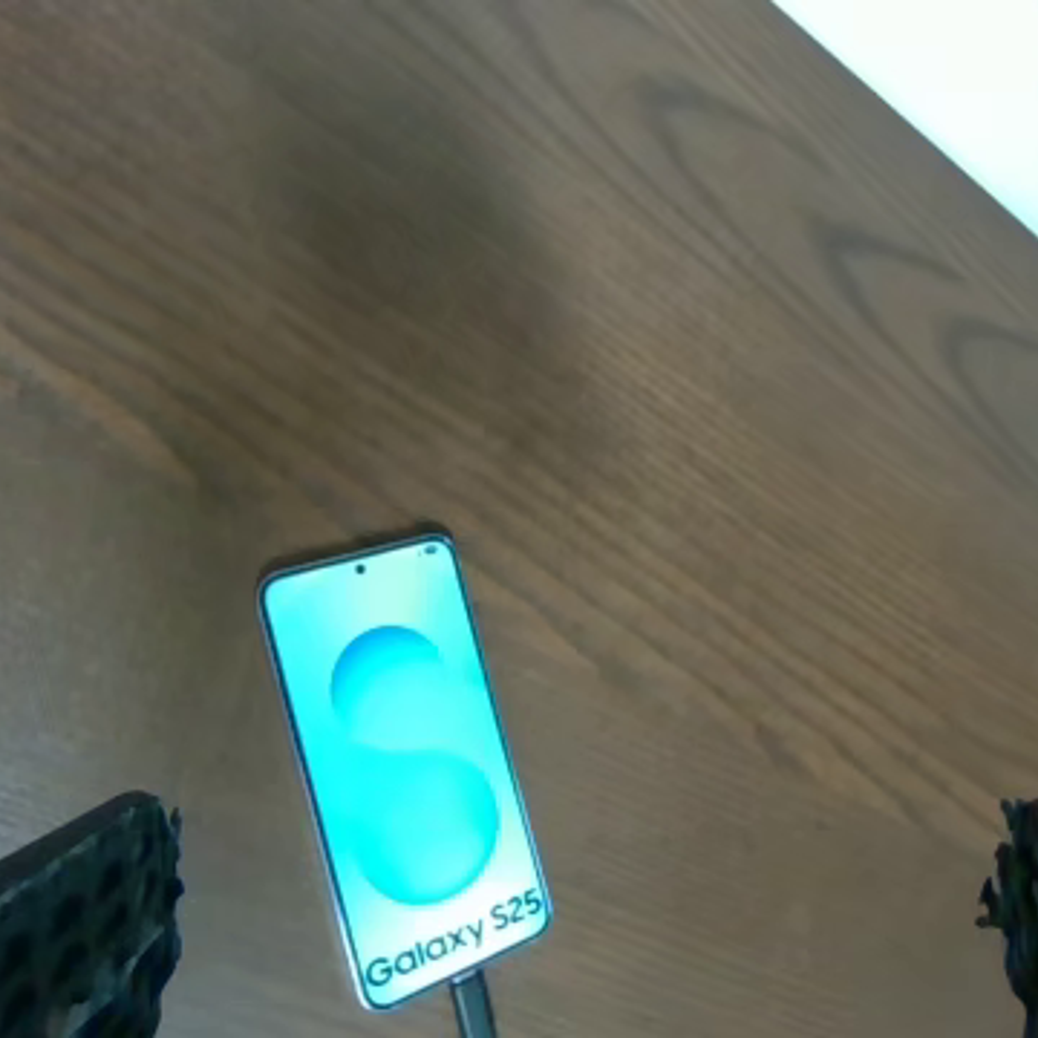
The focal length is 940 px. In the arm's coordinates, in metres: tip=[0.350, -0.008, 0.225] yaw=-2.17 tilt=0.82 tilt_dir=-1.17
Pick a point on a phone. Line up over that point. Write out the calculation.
Phone: at (367, 618)
Spot straight below the gripper: (208, 757)
Offset right in the image ≈ 0.046 m
Offset up in the image ≈ 0.045 m
Image right, in the arm's axes = (cos(yaw), sin(yaw)) = (cos(-2.17), sin(-2.17)) = (-0.564, -0.826)
Image up, in the arm's axes = (-sin(yaw), cos(yaw)) = (0.826, -0.564)
Move = offset right · image right + offset up · image up = 0.046 · (-0.564, -0.826) + 0.045 · (0.826, -0.564) = (0.011, -0.063) m
Goal = tip + move = (0.350, -0.008) + (0.011, -0.063) = (0.361, -0.071) m
Length of the move = √(0.011² + (-0.063)²) = 0.064 m
Already lined up (within 0.02 m)? 0.064 ≥ 0.02, so no
